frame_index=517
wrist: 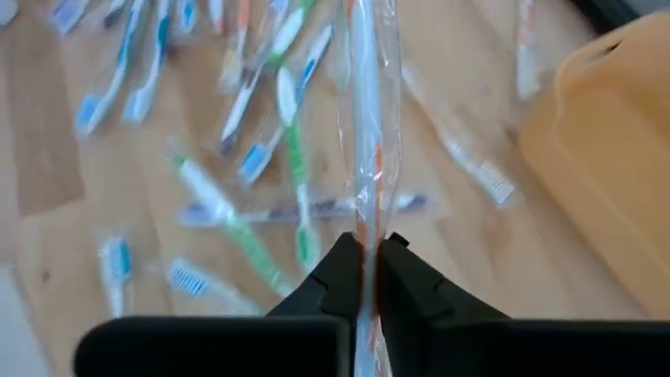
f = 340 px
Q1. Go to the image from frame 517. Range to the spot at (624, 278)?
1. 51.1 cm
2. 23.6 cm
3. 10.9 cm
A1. 2. 23.6 cm

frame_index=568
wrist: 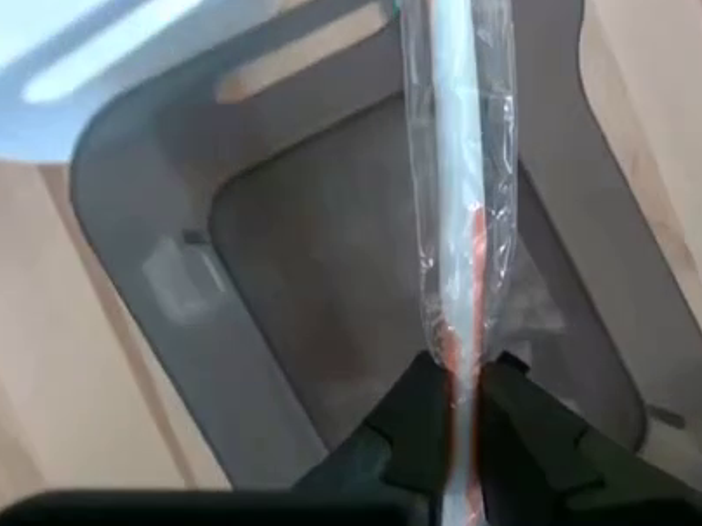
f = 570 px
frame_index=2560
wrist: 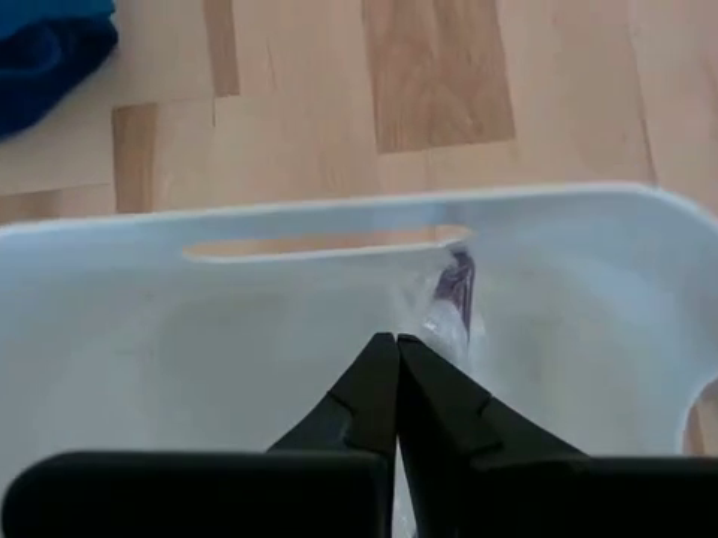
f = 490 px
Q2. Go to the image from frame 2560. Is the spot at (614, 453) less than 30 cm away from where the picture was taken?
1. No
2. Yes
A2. 2. Yes

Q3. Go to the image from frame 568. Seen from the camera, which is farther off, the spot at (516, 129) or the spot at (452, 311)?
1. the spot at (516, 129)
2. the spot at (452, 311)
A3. 1. the spot at (516, 129)

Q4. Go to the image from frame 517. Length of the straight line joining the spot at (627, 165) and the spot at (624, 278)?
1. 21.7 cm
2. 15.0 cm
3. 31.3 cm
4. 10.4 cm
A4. 4. 10.4 cm

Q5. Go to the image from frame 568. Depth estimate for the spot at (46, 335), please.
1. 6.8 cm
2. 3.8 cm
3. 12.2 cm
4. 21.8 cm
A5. 4. 21.8 cm

